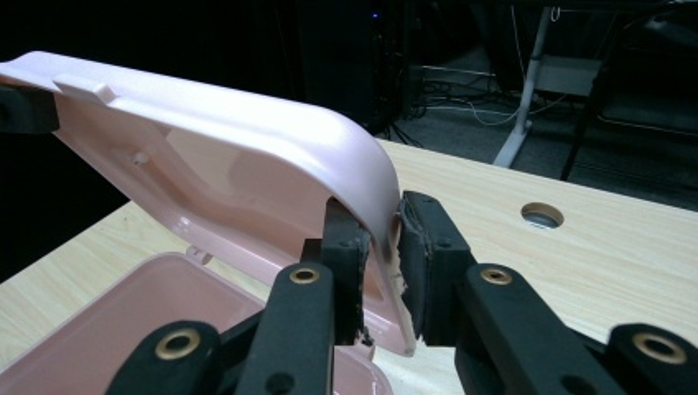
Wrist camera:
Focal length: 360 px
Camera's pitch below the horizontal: 38°
